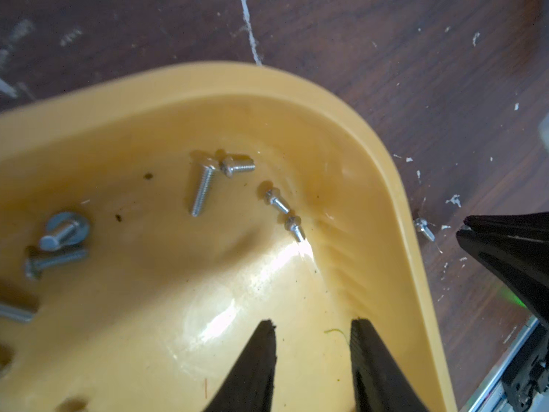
**What's the straight-line gap from fingertip to the screw seen at (39, 260)?
Options: 22 cm | 10 cm | 2 cm | 5 cm**
10 cm

